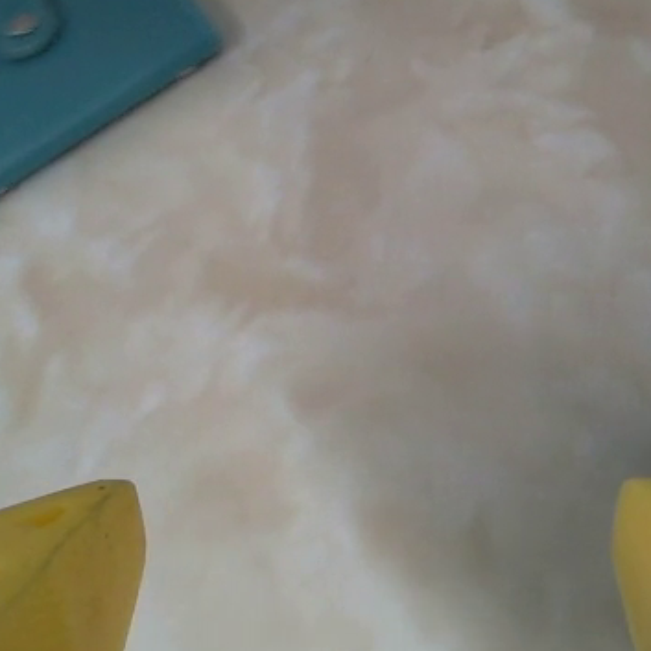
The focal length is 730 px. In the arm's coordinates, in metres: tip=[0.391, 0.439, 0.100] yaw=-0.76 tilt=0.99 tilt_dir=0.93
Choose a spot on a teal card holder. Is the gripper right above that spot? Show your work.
Teal card holder: at (72, 48)
Spot straight below the gripper: (442, 580)
Error right in the picture ≈ -0.115 m
Error up in the picture ≈ 0.163 m
Picture right, in the arm's axes = (cos(yaw), sin(yaw)) = (cos(-0.76), sin(-0.76)) = (0.725, -0.689)
Picture up, in the arm's axes = (-sin(yaw), cos(yaw)) = (0.689, 0.725)
Move = error right × picture right + error up × picture up = -0.115 × (0.725, -0.689) + 0.163 × (0.689, 0.725) = (0.029, 0.197) m
Target = tip + move = (0.391, 0.439) + (0.029, 0.197) = (0.420, 0.636) m
Distance to move = √(0.029² + 0.197²) = 0.199 m
Lined up (within 0.02 m)? 0.199 ≥ 0.02, so no
